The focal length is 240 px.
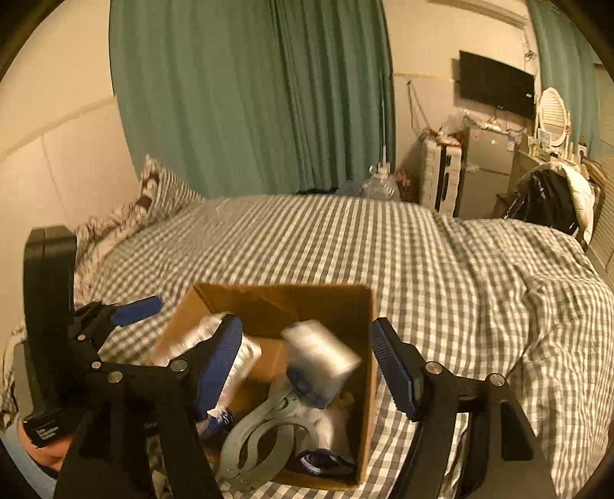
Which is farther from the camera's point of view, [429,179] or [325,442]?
[429,179]

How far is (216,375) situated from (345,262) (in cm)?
33.1

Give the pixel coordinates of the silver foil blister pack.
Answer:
(245, 359)

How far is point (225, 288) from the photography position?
10.50 inches

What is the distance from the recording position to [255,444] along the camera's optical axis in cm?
13.0

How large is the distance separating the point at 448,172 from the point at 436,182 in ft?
0.380

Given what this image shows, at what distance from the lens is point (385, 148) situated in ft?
6.128

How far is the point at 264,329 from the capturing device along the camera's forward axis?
1.003 ft

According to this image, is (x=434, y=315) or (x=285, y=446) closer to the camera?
(x=285, y=446)

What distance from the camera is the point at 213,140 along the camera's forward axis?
112.3cm

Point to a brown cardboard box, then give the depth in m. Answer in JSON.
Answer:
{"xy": [357, 303], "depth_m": 0.240}

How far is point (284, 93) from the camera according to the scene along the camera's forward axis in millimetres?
1769

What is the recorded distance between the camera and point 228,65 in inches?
41.15

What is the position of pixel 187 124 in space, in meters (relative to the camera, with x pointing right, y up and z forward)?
(-0.588, 0.655, 0.925)

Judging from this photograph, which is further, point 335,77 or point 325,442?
point 335,77

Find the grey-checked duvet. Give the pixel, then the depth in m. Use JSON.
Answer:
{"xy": [384, 246], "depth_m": 0.412}

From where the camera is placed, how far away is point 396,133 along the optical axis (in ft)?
5.636

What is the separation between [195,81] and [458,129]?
74.24 inches

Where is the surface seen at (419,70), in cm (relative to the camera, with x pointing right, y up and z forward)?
(91.1, 150.3, 129.4)

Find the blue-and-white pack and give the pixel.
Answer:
(319, 357)

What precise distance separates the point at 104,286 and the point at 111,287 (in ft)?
0.083
